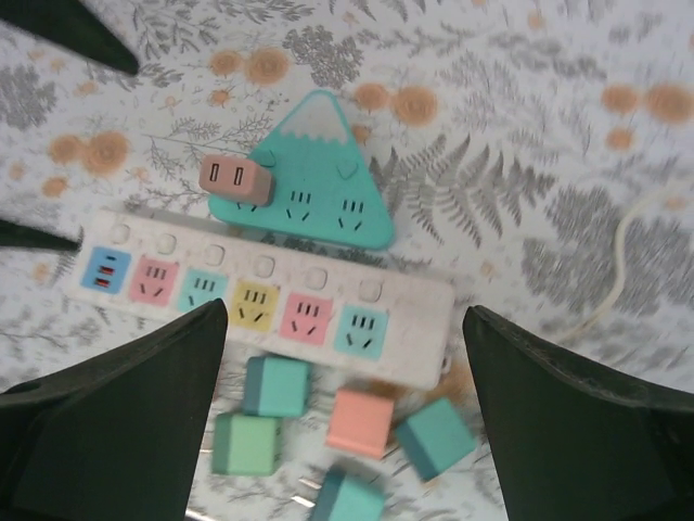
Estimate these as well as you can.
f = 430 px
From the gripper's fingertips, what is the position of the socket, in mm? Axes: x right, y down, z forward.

-24, -76, 183

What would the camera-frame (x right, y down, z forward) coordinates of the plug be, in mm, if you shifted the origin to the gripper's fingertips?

-77, -74, 145

